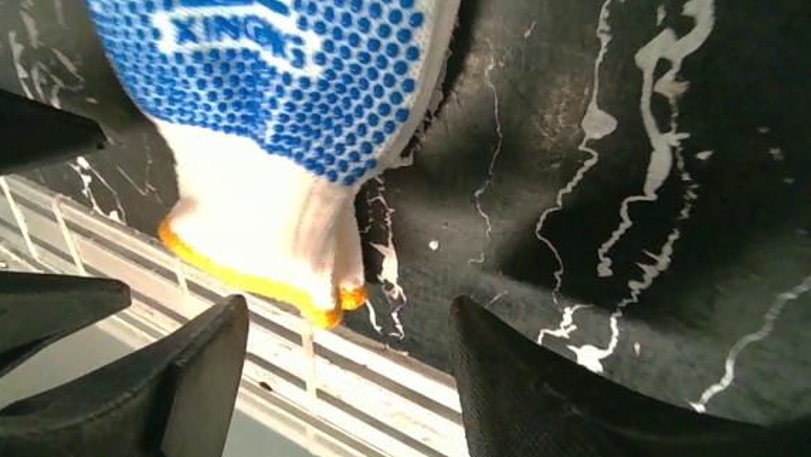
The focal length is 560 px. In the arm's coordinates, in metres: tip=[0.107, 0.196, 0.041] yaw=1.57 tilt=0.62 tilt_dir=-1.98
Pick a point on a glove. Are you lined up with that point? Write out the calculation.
Glove: pixel (274, 23)
Going straight down, the gripper lands at: (408, 247)
Error right in the image ≈ -0.028 m
Error up in the image ≈ 0.067 m
Image right, in the arm's axes = (cos(yaw), sin(yaw)) = (cos(1.57), sin(1.57)) = (0.001, 1.000)
Image up, in the arm's axes = (-sin(yaw), cos(yaw)) = (-1.000, 0.001)
Move = error right × image right + error up × image up = -0.028 × (0.001, 1.000) + 0.067 × (-1.000, 0.001) = (-0.067, -0.028) m
New position = tip + move = (0.107, 0.196) + (-0.067, -0.028) = (0.040, 0.168) m
Length of the move = √((-0.067)² + (-0.028)²) = 0.073 m
Lined up (within 0.02 m)? 0.073 ≥ 0.02, so no
